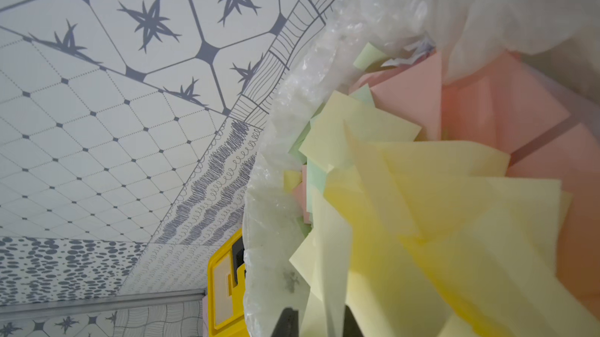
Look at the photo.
Q: Relative to where the hand is now, is the discarded notes located at column 444, row 174 left or right?
A: right
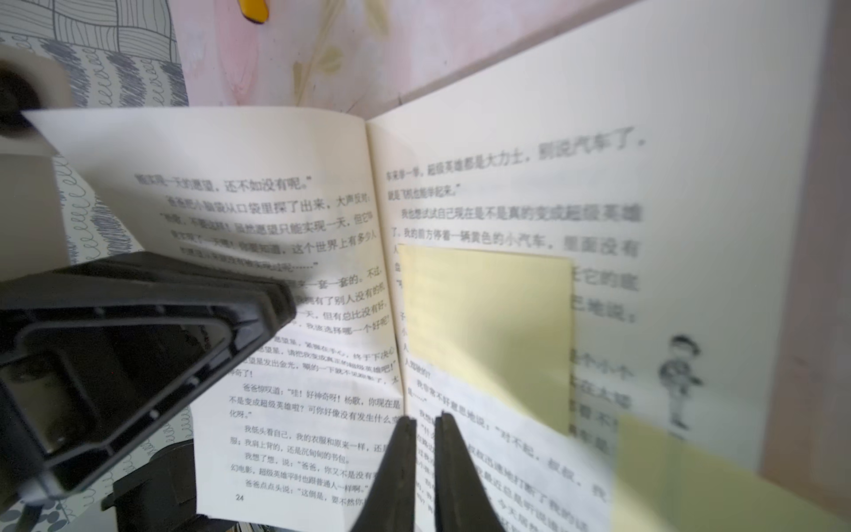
Q: Relative to where the hand is now, is the pale yellow sticky note located at column 488, row 331 left or right?
A: right
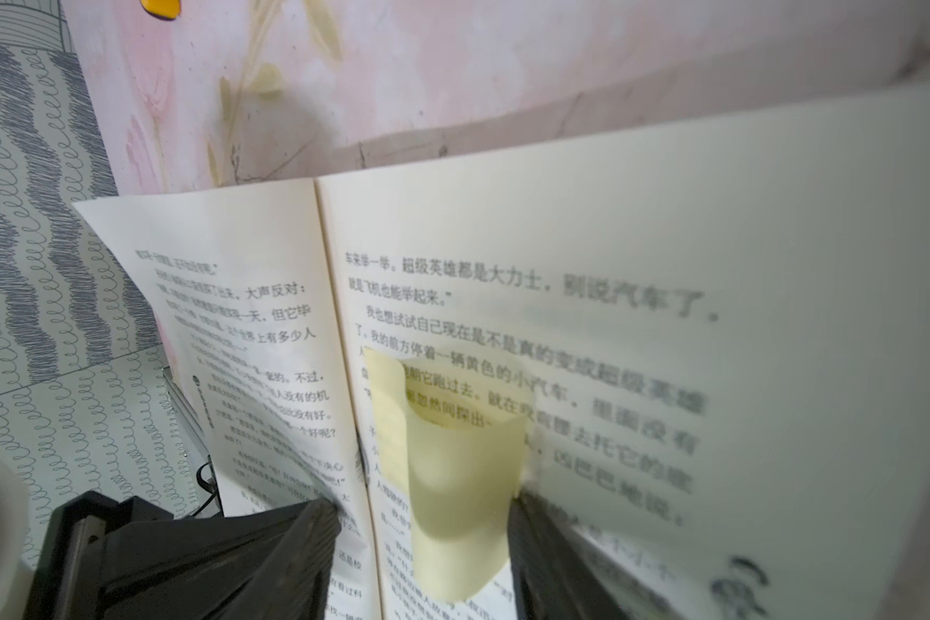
Q: Relative to where the hand is now, is the open book located at column 254, row 331 left or right?
A: left
